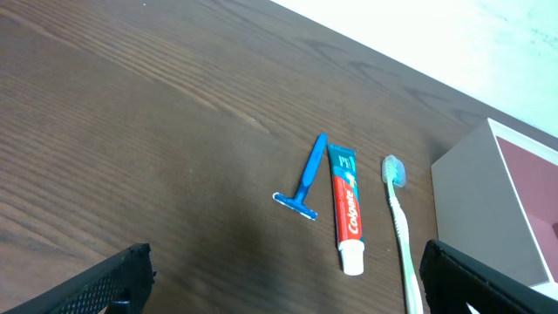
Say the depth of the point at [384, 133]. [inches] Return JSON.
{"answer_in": 15.3}
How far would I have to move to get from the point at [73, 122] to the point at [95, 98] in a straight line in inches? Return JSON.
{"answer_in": 1.4}
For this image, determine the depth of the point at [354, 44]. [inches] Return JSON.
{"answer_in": 21.5}
